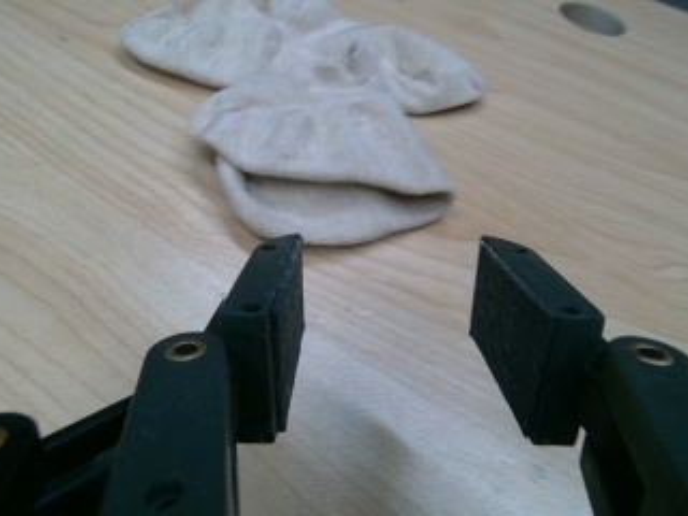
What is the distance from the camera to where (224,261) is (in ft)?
0.51

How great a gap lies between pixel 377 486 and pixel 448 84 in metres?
0.18

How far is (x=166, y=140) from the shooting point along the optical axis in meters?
0.19

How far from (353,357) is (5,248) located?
11.5 cm

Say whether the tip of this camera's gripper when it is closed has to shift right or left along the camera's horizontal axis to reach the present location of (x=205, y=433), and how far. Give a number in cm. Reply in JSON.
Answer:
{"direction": "left", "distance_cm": 2.7}

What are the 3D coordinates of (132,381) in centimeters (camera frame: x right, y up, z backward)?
(-5.8, -3.4, -12.8)

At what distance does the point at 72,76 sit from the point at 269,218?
0.402ft

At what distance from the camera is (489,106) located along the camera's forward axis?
0.785ft

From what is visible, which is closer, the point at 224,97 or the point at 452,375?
the point at 452,375

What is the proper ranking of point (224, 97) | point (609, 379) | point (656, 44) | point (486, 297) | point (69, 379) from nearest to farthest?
1. point (609, 379)
2. point (486, 297)
3. point (69, 379)
4. point (224, 97)
5. point (656, 44)

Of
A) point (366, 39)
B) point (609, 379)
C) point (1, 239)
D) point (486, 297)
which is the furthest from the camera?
point (366, 39)

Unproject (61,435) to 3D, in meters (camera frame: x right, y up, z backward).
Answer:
(-0.039, -0.024, -0.065)

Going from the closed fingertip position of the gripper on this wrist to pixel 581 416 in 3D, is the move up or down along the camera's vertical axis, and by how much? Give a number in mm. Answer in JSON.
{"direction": "down", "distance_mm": 19}

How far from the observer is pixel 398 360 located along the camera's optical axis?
14.3 cm

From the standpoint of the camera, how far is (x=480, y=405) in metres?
0.14

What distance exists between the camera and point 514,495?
124 millimetres

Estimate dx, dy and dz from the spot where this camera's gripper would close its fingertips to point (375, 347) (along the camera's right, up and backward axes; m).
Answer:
(-0.001, -0.021, -0.033)

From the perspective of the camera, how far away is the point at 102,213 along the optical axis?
16.2cm

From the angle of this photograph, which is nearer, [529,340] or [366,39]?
[529,340]

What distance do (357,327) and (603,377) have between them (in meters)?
0.09

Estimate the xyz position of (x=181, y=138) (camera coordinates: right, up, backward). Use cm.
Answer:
(-6.6, 4.9, -19.1)

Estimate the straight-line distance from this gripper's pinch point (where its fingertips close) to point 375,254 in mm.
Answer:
56

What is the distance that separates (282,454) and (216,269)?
6.3cm

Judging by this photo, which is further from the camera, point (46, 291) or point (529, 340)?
point (46, 291)

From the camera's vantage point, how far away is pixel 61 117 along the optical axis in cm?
18.9

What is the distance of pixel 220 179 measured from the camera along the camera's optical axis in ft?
0.55

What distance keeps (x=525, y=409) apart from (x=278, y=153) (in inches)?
4.87
